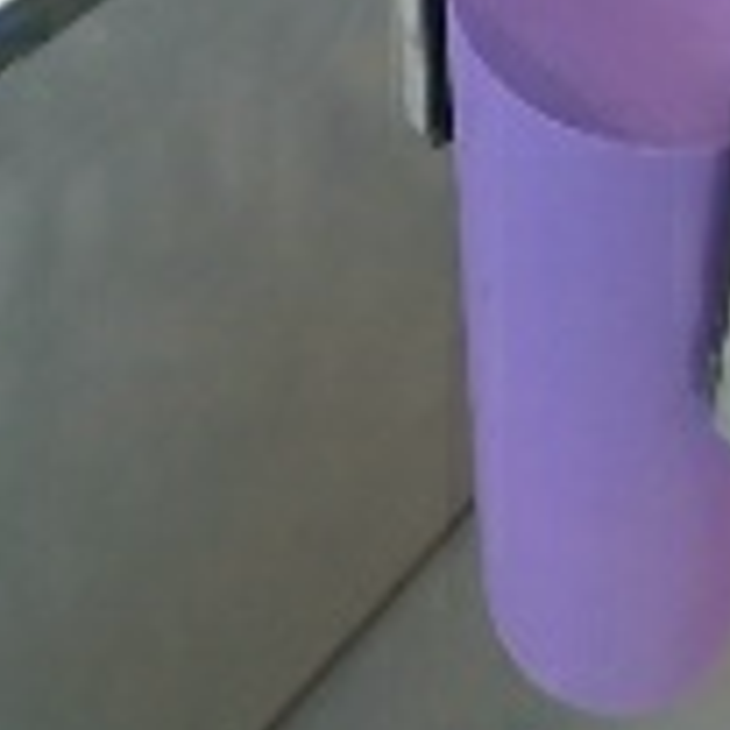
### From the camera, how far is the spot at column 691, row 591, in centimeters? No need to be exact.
Looks like 18 cm.

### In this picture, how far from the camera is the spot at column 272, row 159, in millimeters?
The spot at column 272, row 159 sits about 455 mm away.

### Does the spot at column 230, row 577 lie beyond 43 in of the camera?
no

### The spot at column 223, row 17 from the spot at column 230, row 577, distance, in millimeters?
My estimate is 163 mm.

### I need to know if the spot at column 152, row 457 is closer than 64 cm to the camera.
yes

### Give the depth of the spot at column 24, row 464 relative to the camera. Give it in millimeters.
415 mm or so.

